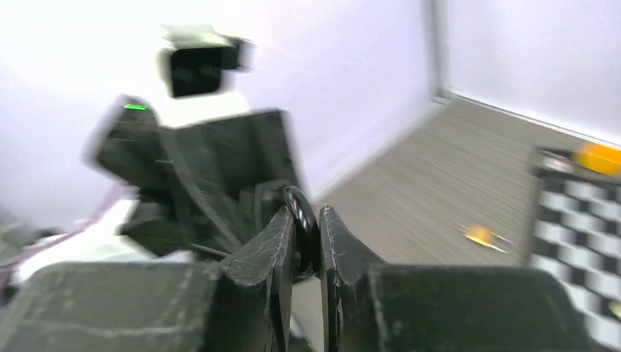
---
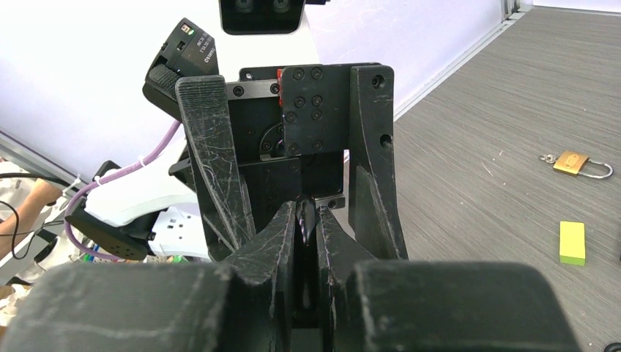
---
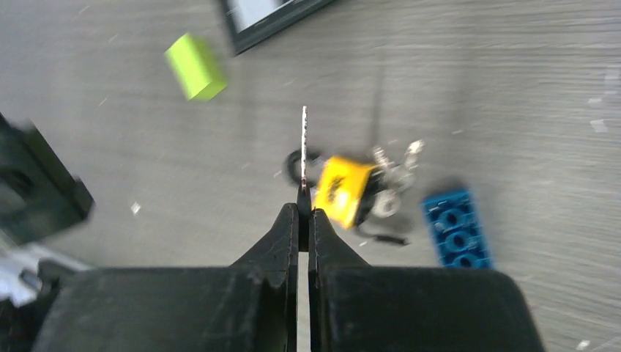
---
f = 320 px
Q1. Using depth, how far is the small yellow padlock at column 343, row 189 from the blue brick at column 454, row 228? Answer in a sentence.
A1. The distance separating the small yellow padlock at column 343, row 189 and the blue brick at column 454, row 228 is roughly 3.2 inches.

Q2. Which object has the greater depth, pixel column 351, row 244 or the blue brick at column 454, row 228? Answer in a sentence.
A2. As for pixel column 351, row 244 and the blue brick at column 454, row 228, the farther away is pixel column 351, row 244.

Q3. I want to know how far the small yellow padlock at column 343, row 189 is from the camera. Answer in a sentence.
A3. The estimated depth of the small yellow padlock at column 343, row 189 from the camera is 9.1 inches.

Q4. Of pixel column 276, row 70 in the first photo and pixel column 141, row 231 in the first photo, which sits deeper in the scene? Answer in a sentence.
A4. In terms of distance to the camera, between pixel column 276, row 70 in the first photo and pixel column 141, row 231 in the first photo the larger belongs to pixel column 276, row 70 in the first photo.

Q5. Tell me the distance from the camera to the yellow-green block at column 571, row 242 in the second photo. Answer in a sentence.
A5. Seen from the camera, the yellow-green block at column 571, row 242 in the second photo lies at a depth of 15.8 inches.

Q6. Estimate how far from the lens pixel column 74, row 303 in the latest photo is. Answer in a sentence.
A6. Pixel column 74, row 303 in the latest photo lies at roughly 1.2 inches from the camera.

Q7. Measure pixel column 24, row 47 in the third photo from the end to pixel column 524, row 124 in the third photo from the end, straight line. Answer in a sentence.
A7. In the real scene, pixel column 24, row 47 in the third photo from the end and pixel column 524, row 124 in the third photo from the end are separated by 37.0 inches, point to point.

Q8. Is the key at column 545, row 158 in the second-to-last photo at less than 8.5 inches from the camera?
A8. No

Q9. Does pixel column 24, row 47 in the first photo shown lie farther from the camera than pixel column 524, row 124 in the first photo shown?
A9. No

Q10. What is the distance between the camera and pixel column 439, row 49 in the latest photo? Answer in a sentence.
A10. Looking through the camera, pixel column 439, row 49 in the latest photo is about 8.5 inches away.

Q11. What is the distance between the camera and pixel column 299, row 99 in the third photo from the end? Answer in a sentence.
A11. From the look of it, pixel column 299, row 99 in the third photo from the end is 29.1 inches from the camera.

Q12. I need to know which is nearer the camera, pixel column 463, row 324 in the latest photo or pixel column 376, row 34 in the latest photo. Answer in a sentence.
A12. Checking pixel column 463, row 324 in the latest photo against pixel column 376, row 34 in the latest photo, the one with less depth is pixel column 463, row 324 in the latest photo.

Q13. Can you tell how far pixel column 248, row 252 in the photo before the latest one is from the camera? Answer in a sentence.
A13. Relative to the camera, pixel column 248, row 252 in the photo before the latest one sits at a depth of 3.5 inches.

